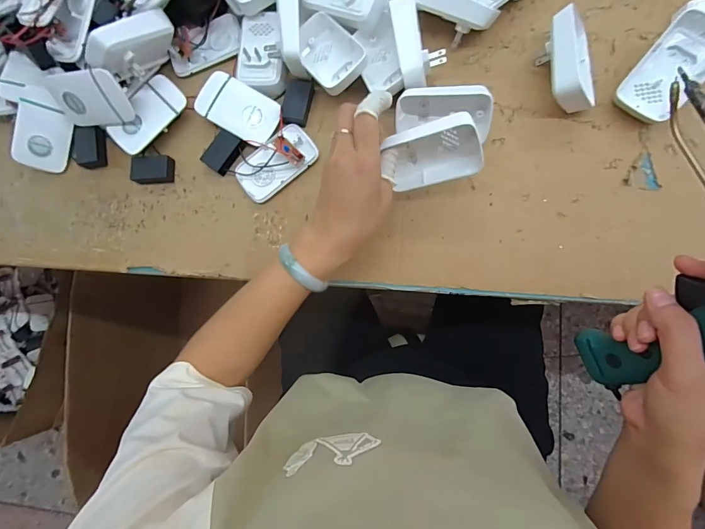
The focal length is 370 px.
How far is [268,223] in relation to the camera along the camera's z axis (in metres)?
0.431

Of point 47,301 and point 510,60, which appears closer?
point 510,60

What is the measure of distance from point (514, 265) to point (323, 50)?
0.327 m

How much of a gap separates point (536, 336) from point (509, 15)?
0.430 m

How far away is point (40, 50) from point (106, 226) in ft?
0.665

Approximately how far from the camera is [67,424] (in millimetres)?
847

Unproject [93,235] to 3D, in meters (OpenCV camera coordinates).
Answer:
(-0.326, -0.036, 0.461)

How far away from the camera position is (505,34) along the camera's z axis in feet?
1.384

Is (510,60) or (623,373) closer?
(623,373)

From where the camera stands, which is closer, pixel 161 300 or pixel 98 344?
pixel 98 344

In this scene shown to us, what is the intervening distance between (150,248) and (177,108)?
0.172 meters

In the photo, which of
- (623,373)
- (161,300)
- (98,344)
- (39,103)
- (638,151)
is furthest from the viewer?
(161,300)

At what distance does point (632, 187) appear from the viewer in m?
0.385

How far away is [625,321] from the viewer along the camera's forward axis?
282mm

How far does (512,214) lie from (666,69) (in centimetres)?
21.2

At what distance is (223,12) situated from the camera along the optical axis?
1.499 ft

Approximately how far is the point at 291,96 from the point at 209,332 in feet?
0.921

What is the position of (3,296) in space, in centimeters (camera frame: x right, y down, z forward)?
(-96.1, 8.8, 100.7)

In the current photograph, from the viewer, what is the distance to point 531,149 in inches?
15.69

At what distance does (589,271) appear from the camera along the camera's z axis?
15.06 inches

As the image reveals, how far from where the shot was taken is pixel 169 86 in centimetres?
44.2

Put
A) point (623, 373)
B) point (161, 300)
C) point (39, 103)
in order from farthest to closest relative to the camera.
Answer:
point (161, 300)
point (39, 103)
point (623, 373)

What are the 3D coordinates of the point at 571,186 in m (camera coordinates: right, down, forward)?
(0.233, -0.083, 0.391)
